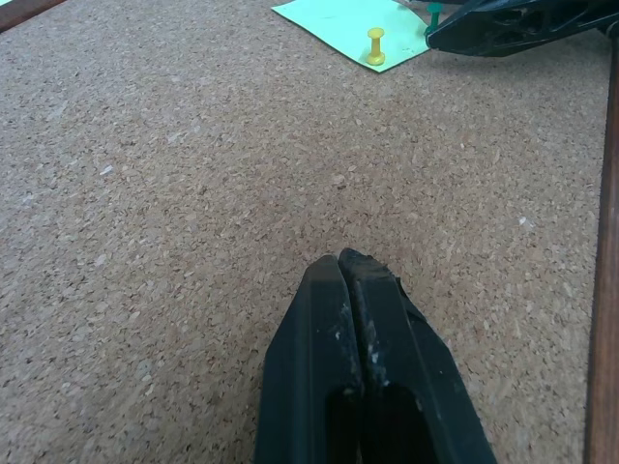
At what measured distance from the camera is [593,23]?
0.469ft

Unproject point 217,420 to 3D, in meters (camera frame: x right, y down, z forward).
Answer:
(-0.021, 0.042, 0.086)

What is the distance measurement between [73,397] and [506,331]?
10.7 centimetres

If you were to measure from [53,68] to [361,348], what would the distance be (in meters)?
0.180

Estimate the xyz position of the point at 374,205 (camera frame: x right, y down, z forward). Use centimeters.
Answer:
(2.1, -0.9, 12.1)

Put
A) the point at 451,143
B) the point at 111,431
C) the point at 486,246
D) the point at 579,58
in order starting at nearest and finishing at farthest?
the point at 111,431
the point at 486,246
the point at 451,143
the point at 579,58

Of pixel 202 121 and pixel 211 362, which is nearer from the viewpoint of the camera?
pixel 211 362

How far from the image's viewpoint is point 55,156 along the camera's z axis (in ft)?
0.434

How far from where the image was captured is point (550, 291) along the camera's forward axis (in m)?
0.104

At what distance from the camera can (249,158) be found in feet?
0.434

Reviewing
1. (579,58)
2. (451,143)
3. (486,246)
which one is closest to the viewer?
(486,246)

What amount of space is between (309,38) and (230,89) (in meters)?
0.052

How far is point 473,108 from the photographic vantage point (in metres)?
0.149

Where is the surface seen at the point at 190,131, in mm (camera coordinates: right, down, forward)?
(-43, -38, 139)

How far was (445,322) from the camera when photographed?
9.8 cm

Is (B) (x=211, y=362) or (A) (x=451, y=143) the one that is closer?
(B) (x=211, y=362)

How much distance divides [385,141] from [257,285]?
7.1cm

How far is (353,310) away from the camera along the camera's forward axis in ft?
0.233

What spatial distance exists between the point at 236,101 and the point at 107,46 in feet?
0.247

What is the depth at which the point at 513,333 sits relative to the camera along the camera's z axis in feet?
0.318

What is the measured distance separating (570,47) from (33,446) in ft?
0.801

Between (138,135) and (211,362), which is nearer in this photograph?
(211,362)

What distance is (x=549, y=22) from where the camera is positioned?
0.142 meters
